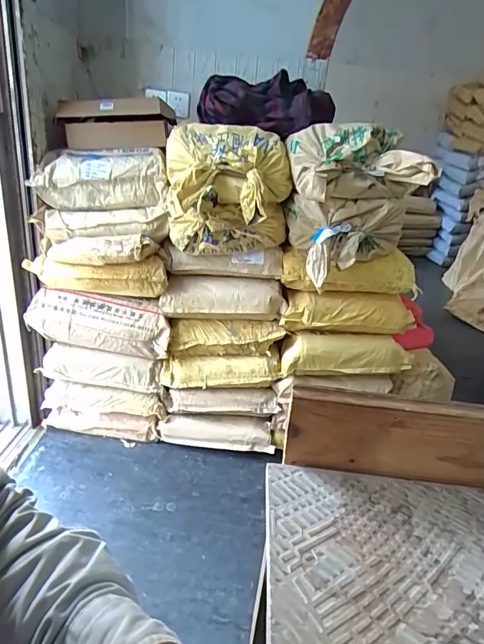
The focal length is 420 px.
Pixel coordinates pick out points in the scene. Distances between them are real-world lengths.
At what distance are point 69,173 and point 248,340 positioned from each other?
74.4 centimetres

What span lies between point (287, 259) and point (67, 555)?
1.116 m

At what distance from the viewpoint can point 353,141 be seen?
3.811 ft

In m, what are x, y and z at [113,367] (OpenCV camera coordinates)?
(-0.431, 0.152, 1.425)

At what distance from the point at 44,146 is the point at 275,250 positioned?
749 mm

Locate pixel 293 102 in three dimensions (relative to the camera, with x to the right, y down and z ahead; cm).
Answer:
(15.4, -65.4, 126.5)

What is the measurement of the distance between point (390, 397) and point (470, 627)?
0.198 metres

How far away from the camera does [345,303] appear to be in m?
1.354

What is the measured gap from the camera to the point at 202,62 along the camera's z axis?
1405mm

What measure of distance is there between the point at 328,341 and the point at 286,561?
1.070 metres

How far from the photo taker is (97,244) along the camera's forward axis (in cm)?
124.5

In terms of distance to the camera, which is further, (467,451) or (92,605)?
(467,451)

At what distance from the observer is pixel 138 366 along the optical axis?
1.437 m

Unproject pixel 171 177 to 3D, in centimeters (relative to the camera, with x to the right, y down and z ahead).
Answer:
(-20.2, -41.8, 122.5)

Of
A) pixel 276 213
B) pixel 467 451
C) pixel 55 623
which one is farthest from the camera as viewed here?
pixel 276 213

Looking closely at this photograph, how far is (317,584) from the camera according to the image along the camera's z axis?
356 mm

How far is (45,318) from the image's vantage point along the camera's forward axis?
133.4 centimetres

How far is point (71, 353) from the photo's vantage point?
1.423 m

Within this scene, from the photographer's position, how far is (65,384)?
4.739ft

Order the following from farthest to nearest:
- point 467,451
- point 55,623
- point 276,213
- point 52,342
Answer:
point 52,342 > point 276,213 > point 467,451 > point 55,623

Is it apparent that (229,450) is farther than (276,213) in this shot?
Yes

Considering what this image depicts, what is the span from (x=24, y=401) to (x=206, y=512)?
0.715 metres

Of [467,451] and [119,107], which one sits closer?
[467,451]
